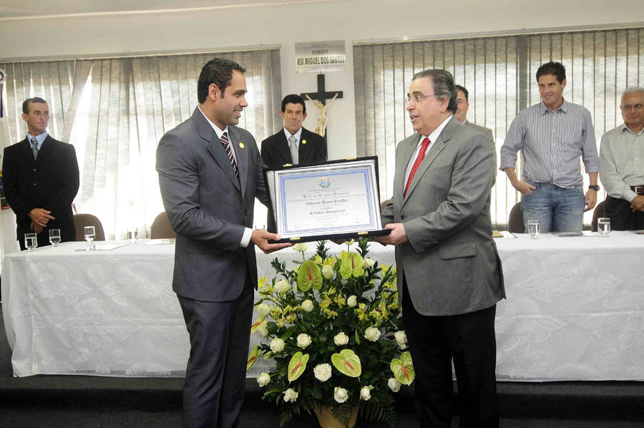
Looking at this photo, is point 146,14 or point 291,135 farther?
point 146,14

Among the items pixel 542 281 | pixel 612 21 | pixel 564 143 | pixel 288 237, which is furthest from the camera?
pixel 612 21

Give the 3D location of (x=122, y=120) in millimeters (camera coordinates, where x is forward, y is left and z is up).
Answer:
(6039, 2217, 1035)

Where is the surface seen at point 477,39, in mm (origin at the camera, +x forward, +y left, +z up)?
(5520, -1577, 1772)

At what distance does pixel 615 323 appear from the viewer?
2621 millimetres

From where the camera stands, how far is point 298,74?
581cm

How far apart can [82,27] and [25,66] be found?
78cm

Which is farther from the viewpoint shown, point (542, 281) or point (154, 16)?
point (154, 16)

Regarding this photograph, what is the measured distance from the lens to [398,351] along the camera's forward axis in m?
2.52

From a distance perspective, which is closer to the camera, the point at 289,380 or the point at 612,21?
the point at 289,380

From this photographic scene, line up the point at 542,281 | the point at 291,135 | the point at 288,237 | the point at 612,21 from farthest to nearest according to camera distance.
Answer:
the point at 612,21
the point at 291,135
the point at 542,281
the point at 288,237

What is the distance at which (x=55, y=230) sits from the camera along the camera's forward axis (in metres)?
3.23

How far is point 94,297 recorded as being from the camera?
293cm

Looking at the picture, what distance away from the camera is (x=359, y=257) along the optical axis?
2.41 meters

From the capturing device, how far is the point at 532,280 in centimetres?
265

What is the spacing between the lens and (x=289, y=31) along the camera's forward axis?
580 centimetres

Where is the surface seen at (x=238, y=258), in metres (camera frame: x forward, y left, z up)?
(2.09, 0.32, -0.17)

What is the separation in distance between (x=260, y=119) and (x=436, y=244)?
4.18 meters

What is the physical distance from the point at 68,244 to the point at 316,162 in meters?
1.98

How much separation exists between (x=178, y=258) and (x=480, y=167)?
46.1 inches

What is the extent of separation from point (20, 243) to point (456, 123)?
11.6 feet

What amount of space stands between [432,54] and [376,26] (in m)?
0.66

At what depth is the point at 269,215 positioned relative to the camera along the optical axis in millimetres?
2256
